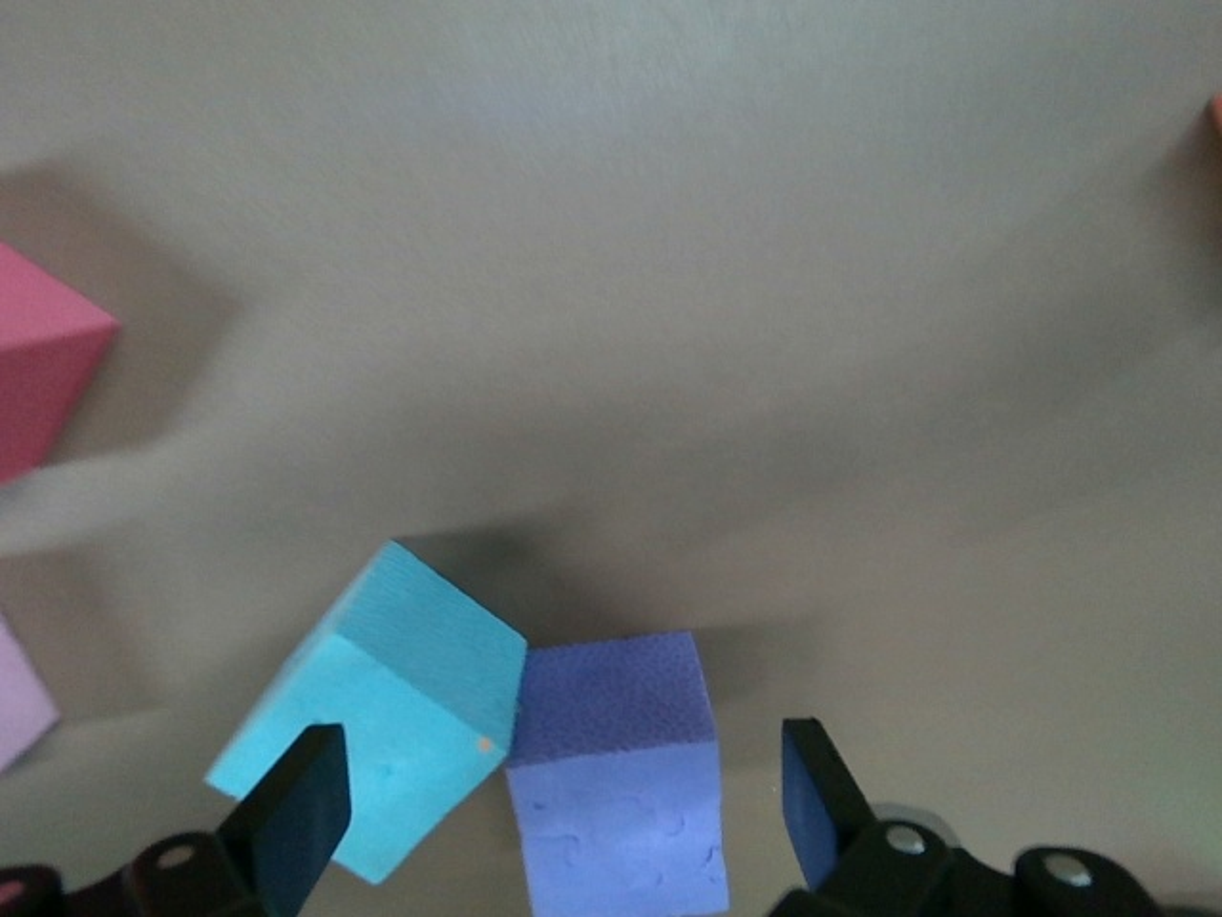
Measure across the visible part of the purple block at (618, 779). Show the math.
Real size: about 5.6 cm
Opposite edges: (510, 788), (718, 771)
Size in pixels = sqrt((718 - 510)^2 + (788 - 771)^2) = 209 px
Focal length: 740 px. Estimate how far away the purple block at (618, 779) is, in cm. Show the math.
Depth = focal length * real size / size in pixels = 740 * 5.6 / 209 = 19.8 cm
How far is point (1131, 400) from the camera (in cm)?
23.2
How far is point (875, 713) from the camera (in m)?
0.265
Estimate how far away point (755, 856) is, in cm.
28.5
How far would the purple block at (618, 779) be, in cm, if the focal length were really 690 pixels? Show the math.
Depth = focal length * real size / size in pixels = 690 * 5.6 / 209 = 18.5 cm
